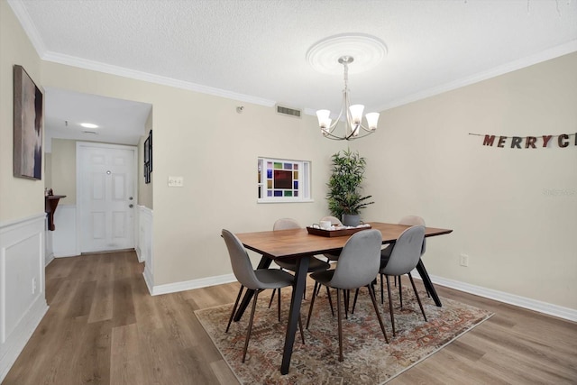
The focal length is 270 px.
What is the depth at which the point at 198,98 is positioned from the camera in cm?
333

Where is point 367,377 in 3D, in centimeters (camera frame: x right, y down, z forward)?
(48, 112, 163)

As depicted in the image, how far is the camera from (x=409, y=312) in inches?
99.8

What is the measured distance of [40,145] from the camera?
95.1 inches

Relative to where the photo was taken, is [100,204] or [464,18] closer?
[464,18]

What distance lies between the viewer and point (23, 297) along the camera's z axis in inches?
80.1

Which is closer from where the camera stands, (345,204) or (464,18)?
(464,18)

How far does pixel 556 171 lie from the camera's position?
2521mm

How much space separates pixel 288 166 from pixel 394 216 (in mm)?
1768

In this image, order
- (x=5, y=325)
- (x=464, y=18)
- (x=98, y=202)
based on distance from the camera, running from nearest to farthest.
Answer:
(x=5, y=325), (x=464, y=18), (x=98, y=202)

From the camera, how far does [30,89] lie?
213 centimetres

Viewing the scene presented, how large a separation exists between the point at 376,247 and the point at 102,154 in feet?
17.4

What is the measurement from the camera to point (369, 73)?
300cm

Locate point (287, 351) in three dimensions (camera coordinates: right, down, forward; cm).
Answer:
(-1, 100, 170)

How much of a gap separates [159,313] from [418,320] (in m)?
2.37

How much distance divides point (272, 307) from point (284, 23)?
2.51m

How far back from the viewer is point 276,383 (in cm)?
158

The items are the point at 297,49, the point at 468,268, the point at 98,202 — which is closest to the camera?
the point at 297,49

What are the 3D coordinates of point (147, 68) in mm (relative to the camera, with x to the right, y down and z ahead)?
(-1481, -1306, 2840)

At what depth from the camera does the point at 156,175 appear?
3.06 metres

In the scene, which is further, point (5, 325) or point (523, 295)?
point (523, 295)

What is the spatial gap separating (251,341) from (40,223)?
2158 mm

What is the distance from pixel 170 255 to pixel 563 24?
13.9ft
